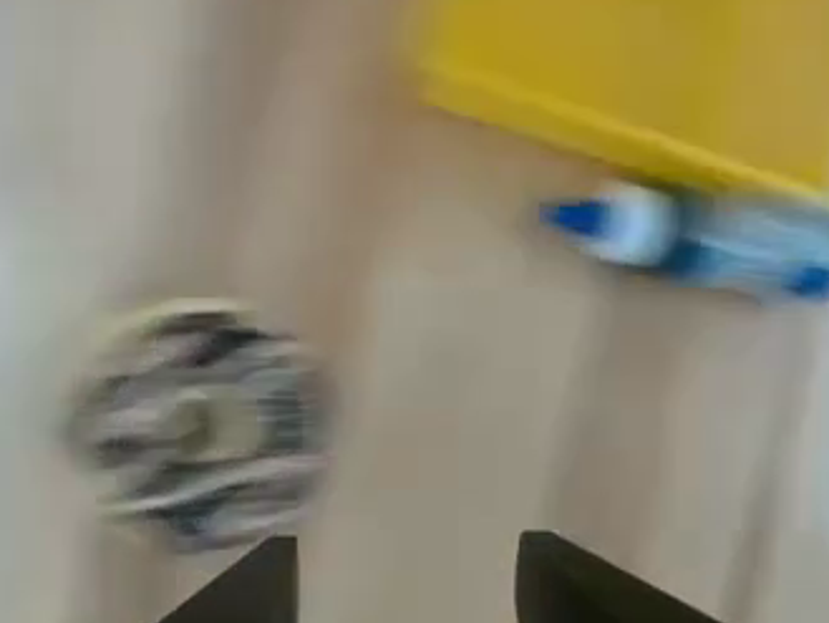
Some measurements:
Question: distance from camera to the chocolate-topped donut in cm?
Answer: 26.4 centimetres

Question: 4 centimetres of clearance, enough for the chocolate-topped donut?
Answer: No

